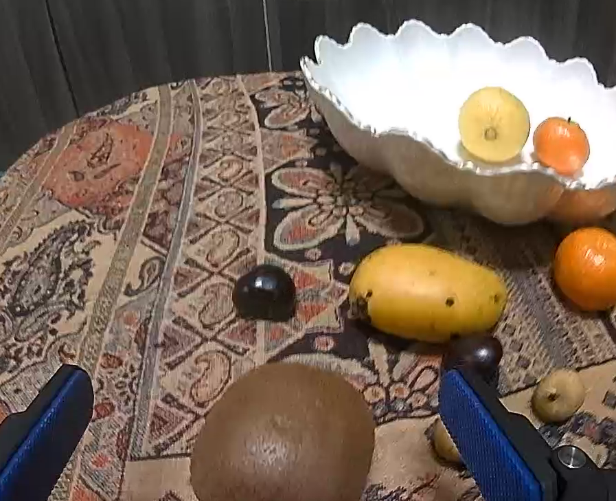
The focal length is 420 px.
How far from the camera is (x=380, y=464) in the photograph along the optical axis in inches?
5.64

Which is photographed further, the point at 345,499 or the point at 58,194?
the point at 58,194

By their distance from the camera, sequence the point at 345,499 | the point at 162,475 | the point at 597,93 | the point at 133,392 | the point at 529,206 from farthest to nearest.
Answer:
1. the point at 597,93
2. the point at 529,206
3. the point at 133,392
4. the point at 162,475
5. the point at 345,499

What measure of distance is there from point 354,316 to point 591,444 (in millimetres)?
129

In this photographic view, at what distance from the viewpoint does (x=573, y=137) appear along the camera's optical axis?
0.256 meters

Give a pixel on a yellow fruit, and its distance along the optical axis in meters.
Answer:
[493,124], 0.254 meters

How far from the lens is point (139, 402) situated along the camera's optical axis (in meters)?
0.161

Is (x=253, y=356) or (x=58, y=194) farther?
(x=58, y=194)

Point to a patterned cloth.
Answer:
(147, 228)

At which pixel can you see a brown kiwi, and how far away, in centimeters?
[283,453], 10.4 centimeters

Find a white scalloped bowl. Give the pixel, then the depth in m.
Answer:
[415,165], 0.203 m

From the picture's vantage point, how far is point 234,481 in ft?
0.325

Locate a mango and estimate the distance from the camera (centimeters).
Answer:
(426, 293), 16.6 centimeters

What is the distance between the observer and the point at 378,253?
185mm

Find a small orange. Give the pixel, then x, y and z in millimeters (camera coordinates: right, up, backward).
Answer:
[560, 144], at (185, 75, -261)

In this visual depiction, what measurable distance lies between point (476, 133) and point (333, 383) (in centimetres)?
20.9

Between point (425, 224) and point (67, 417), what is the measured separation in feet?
0.709

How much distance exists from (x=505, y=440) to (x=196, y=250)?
0.629ft

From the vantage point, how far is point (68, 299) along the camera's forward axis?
201mm

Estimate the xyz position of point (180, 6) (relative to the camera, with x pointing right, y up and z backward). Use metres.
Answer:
(-0.213, 0.429, -0.627)

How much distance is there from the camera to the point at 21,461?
0.061 meters

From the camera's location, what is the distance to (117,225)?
0.247m

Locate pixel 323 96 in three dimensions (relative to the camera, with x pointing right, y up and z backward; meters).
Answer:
(0.010, 0.087, -0.228)
